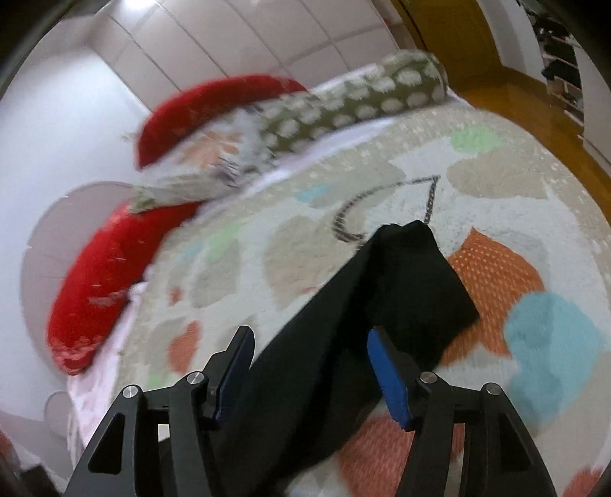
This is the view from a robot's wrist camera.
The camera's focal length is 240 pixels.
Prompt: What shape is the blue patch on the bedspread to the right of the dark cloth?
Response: It is a rounded, heart-like shape.

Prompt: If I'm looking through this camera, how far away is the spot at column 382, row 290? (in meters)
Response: 0.168

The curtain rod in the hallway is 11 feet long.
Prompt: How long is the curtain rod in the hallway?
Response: 11 feet

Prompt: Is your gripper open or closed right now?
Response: It's open.

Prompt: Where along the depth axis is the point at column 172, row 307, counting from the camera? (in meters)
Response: 0.380

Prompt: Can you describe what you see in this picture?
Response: My two gripper fingers are over a dark piece of fabric lying on a bed with a colorful patterned bedspread, with red and patterned pillows along the far side.

